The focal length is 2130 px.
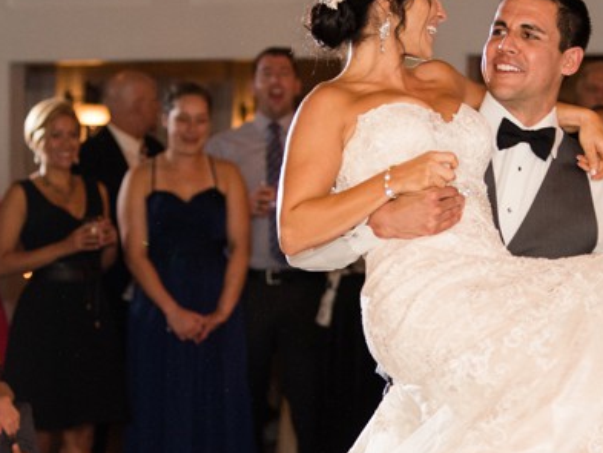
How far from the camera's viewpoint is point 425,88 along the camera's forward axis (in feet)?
13.5

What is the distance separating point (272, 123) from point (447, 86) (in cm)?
417

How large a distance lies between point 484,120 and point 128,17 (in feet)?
20.8

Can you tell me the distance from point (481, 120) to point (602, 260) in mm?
400

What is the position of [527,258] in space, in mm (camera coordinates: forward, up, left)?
(3852, -58, -409)

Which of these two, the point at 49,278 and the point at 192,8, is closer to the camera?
the point at 49,278

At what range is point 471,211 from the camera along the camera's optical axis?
384 cm

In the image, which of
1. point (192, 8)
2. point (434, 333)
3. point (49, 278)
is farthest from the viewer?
point (192, 8)

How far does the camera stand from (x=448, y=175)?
12.1ft

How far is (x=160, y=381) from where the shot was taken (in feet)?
25.6

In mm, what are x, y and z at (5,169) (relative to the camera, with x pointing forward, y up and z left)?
(10427, 272, 1430)

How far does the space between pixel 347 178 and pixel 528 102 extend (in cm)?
57

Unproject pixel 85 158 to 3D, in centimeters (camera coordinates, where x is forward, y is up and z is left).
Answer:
(876, 27, 88)

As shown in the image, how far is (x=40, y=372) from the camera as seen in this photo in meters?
7.77

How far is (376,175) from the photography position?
3736 millimetres

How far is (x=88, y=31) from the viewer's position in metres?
10.3

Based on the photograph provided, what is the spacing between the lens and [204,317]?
7770 mm

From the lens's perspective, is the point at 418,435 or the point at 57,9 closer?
the point at 418,435

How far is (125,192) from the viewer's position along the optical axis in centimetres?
787

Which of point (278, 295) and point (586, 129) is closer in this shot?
point (586, 129)

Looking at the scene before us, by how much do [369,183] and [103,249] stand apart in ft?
14.4

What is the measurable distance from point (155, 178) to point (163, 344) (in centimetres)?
61

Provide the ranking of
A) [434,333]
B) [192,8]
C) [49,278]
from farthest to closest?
[192,8], [49,278], [434,333]
